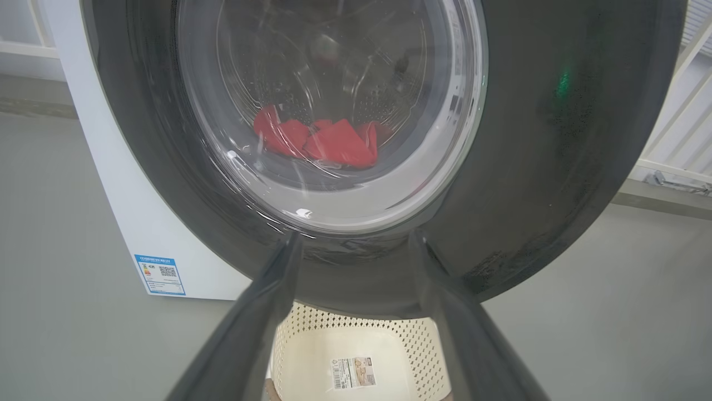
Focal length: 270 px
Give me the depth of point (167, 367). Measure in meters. Maybe 0.456m.
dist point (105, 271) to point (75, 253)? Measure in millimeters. They're about 102mm apart.
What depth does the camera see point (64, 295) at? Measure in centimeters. Its depth is about 51.9cm.
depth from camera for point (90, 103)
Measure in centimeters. It's roughly 31.9cm from the lens.
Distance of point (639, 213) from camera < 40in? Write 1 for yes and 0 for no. 0
